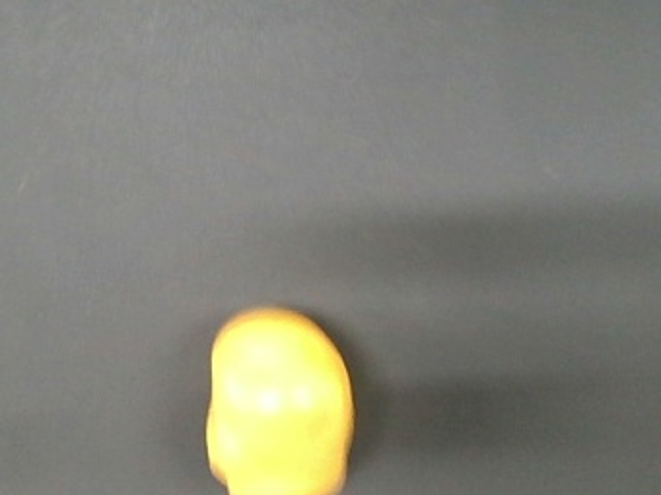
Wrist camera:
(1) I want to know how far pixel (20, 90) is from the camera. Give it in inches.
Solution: Roughly 13.3 inches.
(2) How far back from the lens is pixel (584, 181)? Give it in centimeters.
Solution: The camera is 34.5 centimeters from pixel (584, 181).
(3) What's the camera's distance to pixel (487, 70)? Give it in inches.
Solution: 13.3 inches, roughly.
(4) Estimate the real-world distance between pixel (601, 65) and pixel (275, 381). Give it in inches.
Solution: Roughly 7.7 inches in a straight line.
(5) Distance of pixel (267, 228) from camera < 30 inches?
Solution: yep
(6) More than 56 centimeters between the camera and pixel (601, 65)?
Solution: nope
